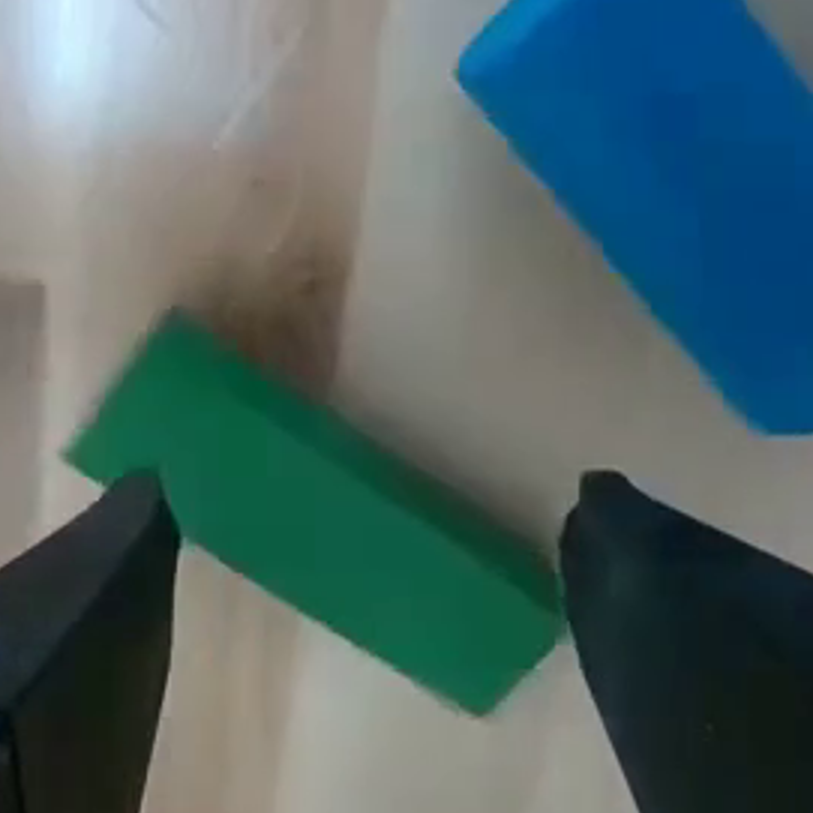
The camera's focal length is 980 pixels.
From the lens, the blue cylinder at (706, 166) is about 108 mm away.
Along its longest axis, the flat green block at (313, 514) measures 75 mm.
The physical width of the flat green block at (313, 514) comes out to 27 mm.
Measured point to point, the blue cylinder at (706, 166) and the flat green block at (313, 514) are 69 mm apart.
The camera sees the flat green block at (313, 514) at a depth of 139 mm.
